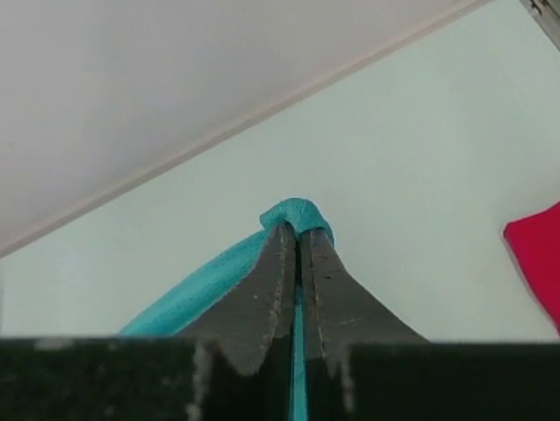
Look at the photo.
Input: How much further from the lens than the point at (523, 267) is the point at (345, 204)?
1: 0.23m 2: 0.16m
Output: 2
Input: Depth of the point at (42, 100) from the viewer?
1: 0.29m 2: 1.33m 3: 0.49m 4: 0.80m
Output: 4
Input: Estimate depth: the point at (501, 33).
1: 0.77m 2: 0.43m 3: 1.39m
Output: 1
Input: I'd like the distance from the camera to the point at (474, 214).
1: 6.32m 2: 1.43m 3: 3.01m 4: 0.68m
Output: 4
Input: What's the distance to the point at (340, 57) from the camera position?
1: 1.32m 2: 0.86m
Output: 2
Input: depth from camera for the point at (465, 88)
1: 0.76m 2: 0.35m
Output: 1
